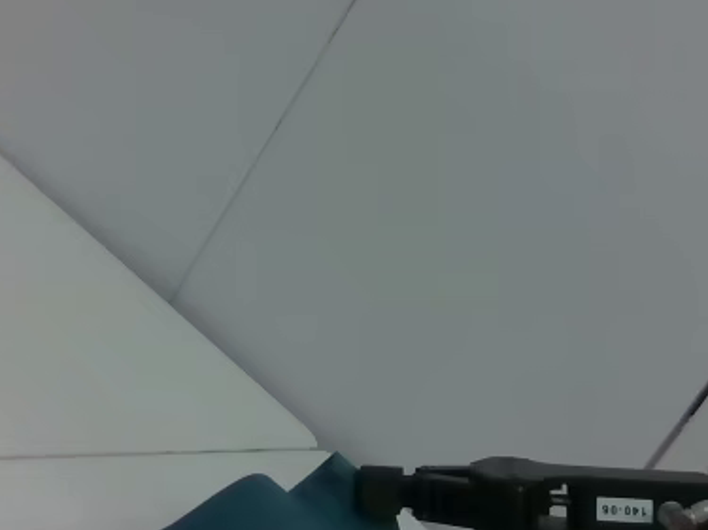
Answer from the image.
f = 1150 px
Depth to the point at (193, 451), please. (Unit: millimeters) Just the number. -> 692
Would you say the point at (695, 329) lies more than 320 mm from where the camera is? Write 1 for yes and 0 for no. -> 1
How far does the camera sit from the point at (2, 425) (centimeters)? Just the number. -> 56.9
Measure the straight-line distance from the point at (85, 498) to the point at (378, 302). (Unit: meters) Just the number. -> 0.369
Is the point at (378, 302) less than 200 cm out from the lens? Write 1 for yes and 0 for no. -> 1
